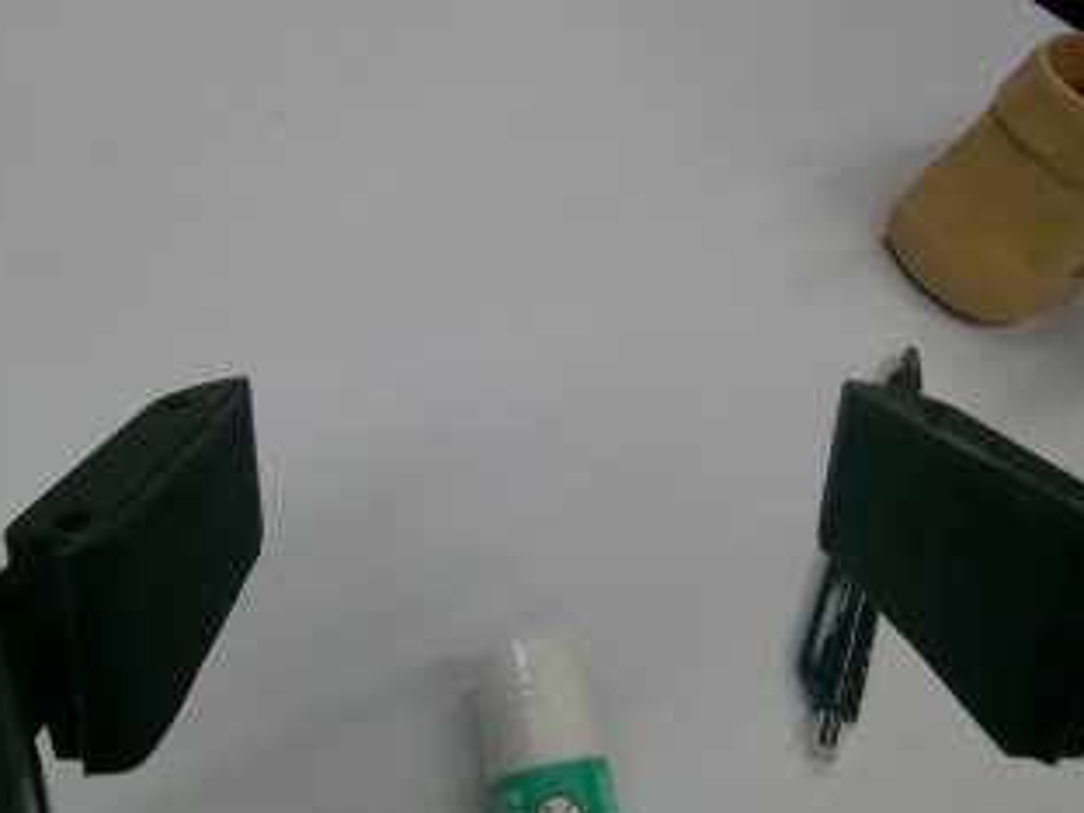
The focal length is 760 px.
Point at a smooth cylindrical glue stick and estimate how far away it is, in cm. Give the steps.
Pixel: (547, 766)
Edge pixels: (483, 754), (598, 731)
Size in the image = sqrt((598 - 483)^2 + (754 - 731)^2) = 117 px
Physical size: about 2.5 cm
Distance = focal length * physical size / size in the image = 760 * 2.5 / 117 = 16.2 cm
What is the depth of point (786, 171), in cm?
31.6
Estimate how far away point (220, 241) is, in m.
0.24
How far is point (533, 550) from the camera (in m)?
0.20
